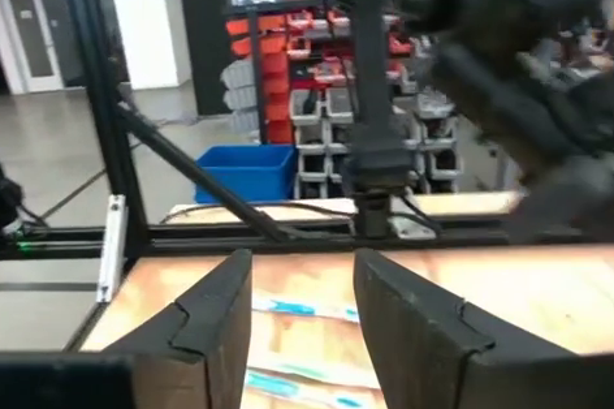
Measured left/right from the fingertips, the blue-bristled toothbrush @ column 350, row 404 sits 7.0 cm right.
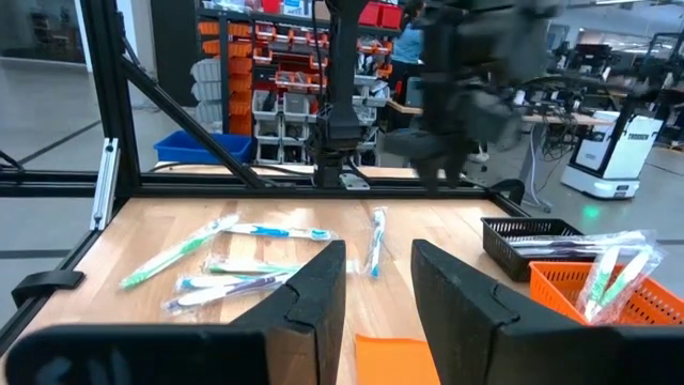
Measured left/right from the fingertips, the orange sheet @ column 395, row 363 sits 4.1 cm right.
